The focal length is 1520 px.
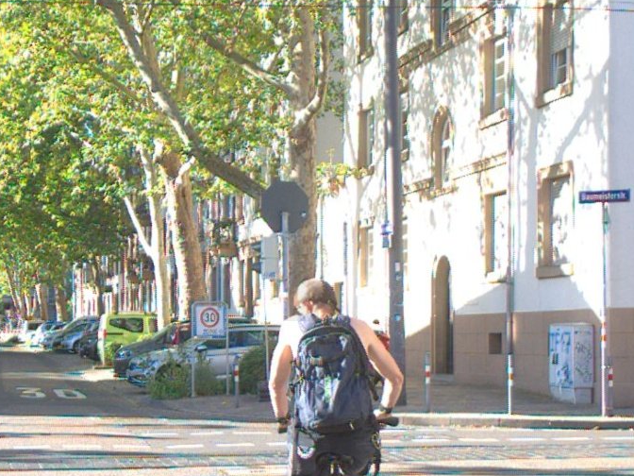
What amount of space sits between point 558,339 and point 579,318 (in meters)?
0.55

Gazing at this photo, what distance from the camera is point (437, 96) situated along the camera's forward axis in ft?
121

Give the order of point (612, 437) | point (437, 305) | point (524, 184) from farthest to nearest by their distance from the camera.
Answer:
point (437, 305) > point (524, 184) > point (612, 437)

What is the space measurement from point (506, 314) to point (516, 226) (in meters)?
1.81

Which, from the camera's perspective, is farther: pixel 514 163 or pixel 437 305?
pixel 437 305

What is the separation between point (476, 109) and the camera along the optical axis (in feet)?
112

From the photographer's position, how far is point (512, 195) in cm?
3181

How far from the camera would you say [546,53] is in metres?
30.4

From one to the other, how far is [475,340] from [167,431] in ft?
39.4

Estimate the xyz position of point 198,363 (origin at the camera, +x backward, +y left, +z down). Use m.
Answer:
(-34.78, 2.70, 2.73)

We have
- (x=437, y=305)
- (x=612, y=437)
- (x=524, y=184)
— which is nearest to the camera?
(x=612, y=437)

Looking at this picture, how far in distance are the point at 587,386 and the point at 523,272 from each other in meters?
4.23

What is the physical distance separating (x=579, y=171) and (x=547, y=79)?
8.31ft

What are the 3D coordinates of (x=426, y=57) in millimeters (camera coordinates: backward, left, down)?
(-37712, -2630, -4164)

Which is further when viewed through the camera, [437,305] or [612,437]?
[437,305]

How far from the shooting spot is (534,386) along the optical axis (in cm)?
3044

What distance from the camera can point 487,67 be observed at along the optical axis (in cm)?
3372

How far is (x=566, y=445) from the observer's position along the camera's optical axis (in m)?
20.7

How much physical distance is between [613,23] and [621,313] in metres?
4.78

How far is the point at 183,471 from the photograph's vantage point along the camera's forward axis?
16.9 meters

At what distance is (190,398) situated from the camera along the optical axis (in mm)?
30082

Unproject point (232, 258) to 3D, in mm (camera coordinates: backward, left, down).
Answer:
(-65091, 3604, 827)
